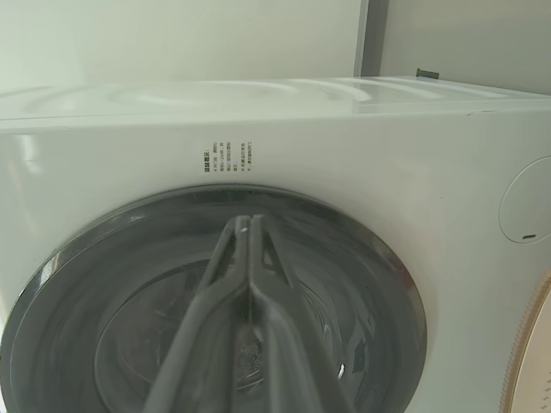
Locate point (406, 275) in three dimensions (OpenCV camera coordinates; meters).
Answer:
(0.152, 0.081, 0.446)

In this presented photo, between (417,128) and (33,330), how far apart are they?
45.6 cm

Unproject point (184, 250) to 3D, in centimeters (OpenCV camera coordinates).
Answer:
(-9.6, 4.6, 39.5)

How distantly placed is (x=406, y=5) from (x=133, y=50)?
675 mm

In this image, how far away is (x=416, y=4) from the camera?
89.2cm

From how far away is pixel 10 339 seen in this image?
387mm

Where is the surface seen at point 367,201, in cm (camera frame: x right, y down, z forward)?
(10.0, -0.6, 41.8)

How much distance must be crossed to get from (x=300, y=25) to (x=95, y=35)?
0.500 metres

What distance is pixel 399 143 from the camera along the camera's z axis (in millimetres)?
402

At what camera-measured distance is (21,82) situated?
0.900 meters

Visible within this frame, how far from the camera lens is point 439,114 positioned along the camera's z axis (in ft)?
1.313

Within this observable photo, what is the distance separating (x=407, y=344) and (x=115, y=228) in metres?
0.368

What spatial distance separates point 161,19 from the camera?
91.1 cm

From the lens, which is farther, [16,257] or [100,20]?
[100,20]

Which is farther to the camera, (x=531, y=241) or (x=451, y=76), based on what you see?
(x=451, y=76)

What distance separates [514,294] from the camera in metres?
0.506

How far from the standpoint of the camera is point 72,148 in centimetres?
35.2

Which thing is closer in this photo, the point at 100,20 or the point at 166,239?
the point at 166,239

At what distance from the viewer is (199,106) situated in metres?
0.442

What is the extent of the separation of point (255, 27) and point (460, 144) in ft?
2.337

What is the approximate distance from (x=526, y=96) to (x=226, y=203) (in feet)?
1.463
